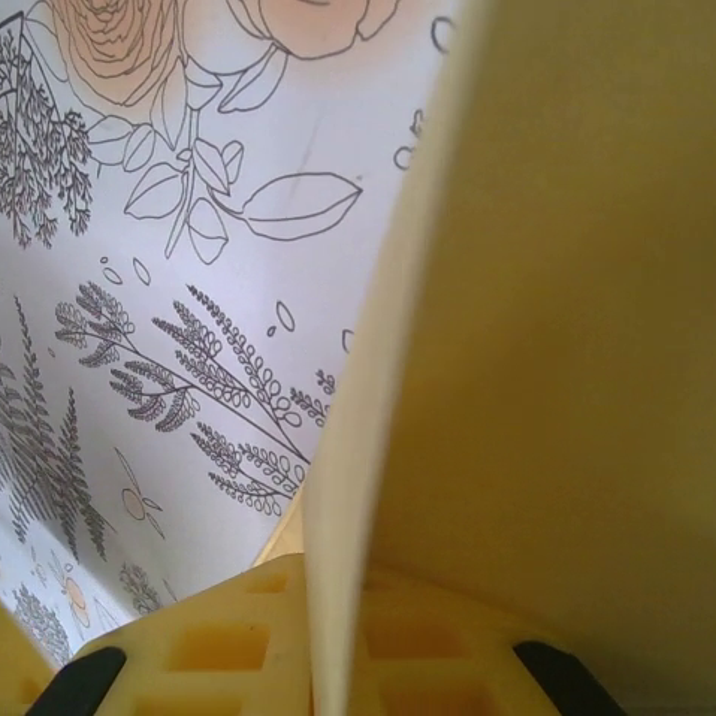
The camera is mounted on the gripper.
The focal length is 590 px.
Question: What offset, measured in the gripper's frame, separates the fingertips from the yellow paper @ (x=576, y=298)?
Answer: 2.3 centimeters to the right / 5.4 centimeters up / 1.9 centimeters back.

